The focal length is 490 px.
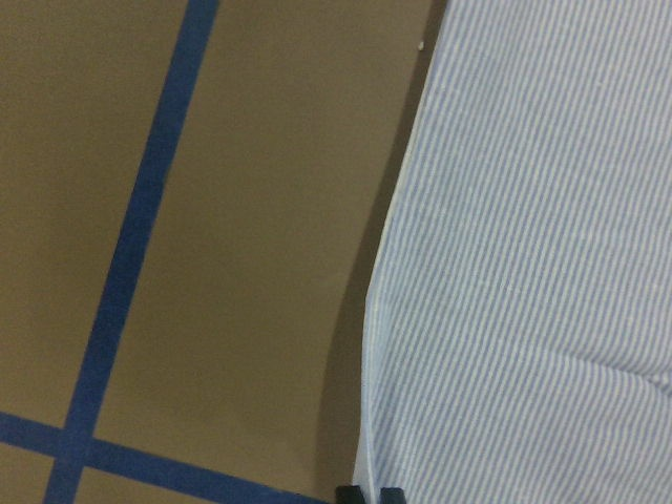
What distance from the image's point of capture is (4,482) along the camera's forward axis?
166mm

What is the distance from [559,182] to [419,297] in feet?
0.21

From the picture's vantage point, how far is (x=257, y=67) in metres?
0.17

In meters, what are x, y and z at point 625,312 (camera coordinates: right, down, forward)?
(0.103, 0.020, 0.173)

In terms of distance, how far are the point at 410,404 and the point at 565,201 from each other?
9.1 cm

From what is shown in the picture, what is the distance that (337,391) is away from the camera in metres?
0.17

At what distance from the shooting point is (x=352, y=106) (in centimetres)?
16.9

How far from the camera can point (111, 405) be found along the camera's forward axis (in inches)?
6.54

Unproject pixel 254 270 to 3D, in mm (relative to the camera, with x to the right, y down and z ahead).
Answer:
(-28, 5, 167)

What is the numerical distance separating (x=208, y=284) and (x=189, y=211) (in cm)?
2.6

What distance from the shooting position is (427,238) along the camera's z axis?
6.75 inches

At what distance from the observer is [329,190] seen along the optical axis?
16.8 cm

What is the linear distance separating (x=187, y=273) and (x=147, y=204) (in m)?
0.03

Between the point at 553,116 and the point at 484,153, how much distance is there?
2.8 centimetres

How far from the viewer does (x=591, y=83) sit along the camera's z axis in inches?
6.81

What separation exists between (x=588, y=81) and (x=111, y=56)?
0.548 ft

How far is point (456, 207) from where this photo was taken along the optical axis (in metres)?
0.17

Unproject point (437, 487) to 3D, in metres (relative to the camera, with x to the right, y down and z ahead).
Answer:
(0.036, 0.082, 0.172)
